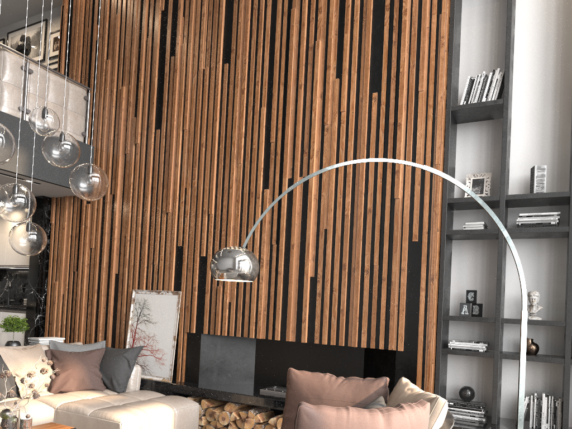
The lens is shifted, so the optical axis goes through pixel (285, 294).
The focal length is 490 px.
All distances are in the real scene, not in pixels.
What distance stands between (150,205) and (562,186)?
4242 mm

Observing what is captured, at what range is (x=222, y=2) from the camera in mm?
5318

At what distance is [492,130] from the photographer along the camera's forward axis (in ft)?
14.6

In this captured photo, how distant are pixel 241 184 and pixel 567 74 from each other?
3.12 meters

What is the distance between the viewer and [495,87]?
418cm

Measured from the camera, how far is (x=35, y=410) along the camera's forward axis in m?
4.20

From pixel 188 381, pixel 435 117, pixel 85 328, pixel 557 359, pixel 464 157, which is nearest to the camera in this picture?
pixel 557 359

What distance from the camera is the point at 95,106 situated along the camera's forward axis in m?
6.22

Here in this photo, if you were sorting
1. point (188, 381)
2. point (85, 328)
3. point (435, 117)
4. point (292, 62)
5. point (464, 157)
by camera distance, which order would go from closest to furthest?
point (435, 117) → point (464, 157) → point (292, 62) → point (188, 381) → point (85, 328)

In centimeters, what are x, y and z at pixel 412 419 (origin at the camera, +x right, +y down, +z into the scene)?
(63, 63, 244)

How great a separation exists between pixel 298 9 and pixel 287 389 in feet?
12.5

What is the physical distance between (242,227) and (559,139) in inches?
118

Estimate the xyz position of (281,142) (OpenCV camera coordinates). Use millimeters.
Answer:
(-42, -1527, 4913)

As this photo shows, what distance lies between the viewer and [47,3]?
7.40 m

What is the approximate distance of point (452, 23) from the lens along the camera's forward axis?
433cm

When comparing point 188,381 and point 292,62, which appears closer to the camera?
point 292,62

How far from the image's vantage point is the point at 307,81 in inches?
189

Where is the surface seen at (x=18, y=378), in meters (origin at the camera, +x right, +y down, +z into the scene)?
(-2.51, 0.79, 4.59)

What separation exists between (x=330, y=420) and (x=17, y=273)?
22.9 feet

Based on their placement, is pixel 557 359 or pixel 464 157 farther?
pixel 464 157

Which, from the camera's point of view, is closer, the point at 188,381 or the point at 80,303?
the point at 188,381

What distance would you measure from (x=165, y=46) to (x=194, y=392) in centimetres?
401

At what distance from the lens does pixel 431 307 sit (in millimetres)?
4139
